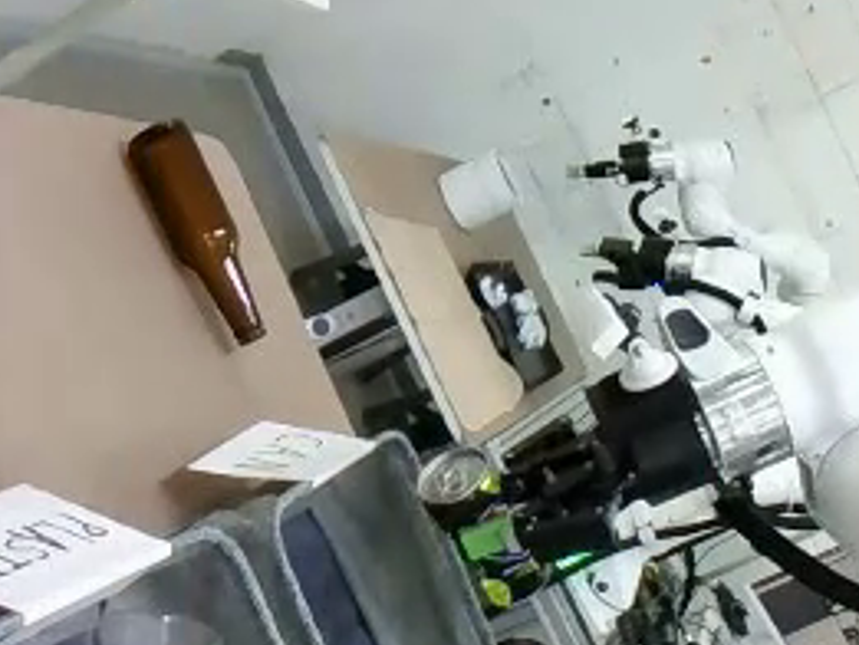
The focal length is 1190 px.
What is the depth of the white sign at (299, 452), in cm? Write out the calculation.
Actual size ≈ 10.1 cm
Edges: (216, 447), (358, 457)
Apparent size = sqrt((358 - 216)^2 + (457 - 447)^2) = 142 px
Distance = focal length * actual size / apparent size = 1190 * 10.1 / 142 = 84.6 cm
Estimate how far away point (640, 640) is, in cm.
224.2
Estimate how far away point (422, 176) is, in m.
2.39
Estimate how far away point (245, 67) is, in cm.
360.4
